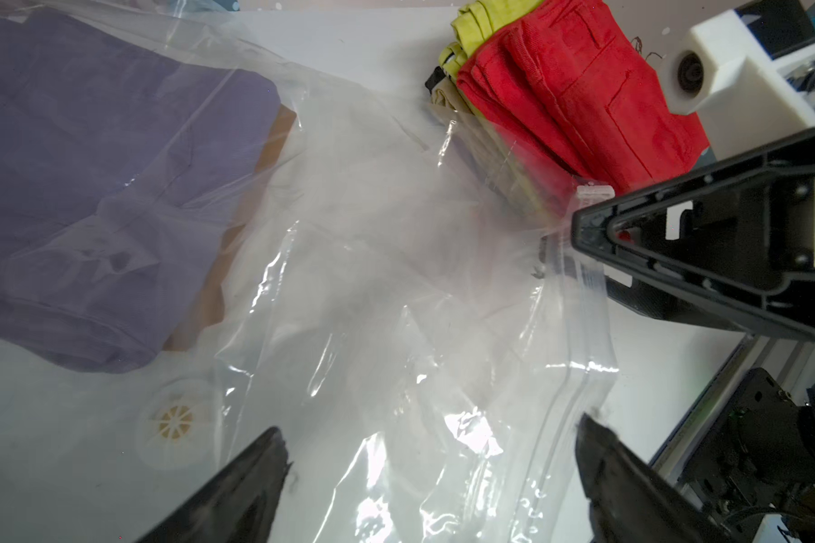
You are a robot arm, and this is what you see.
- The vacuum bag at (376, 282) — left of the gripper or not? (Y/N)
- Y
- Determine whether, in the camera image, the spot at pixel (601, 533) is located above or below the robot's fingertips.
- In the camera image, the spot at pixel (601, 533) is below the robot's fingertips.
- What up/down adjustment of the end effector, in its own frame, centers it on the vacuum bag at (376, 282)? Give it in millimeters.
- You'd move 64 mm down.
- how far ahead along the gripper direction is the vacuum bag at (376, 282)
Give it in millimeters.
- Around 204 mm to go.
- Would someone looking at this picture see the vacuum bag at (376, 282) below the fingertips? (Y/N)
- N.
